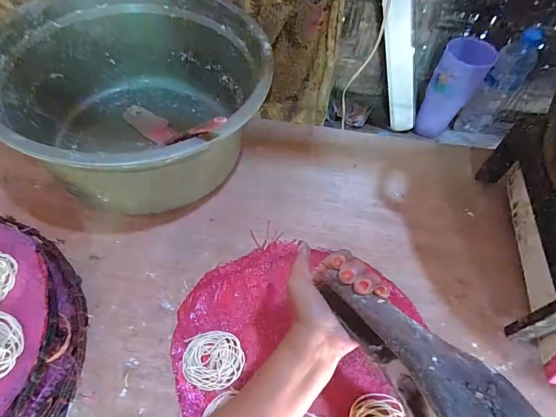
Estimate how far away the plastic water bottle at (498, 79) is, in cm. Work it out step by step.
Opposite edges: (538, 27), (470, 131)
Physical size ≈ 24.9 cm
Size in the image = √((538 − 470)² + (131 − 27)²) = 124 px
Focal length ≈ 350 px
Distance = focal length × physical size ÷ size in the image = 350 × 24.9 ÷ 124 = 70.3 cm
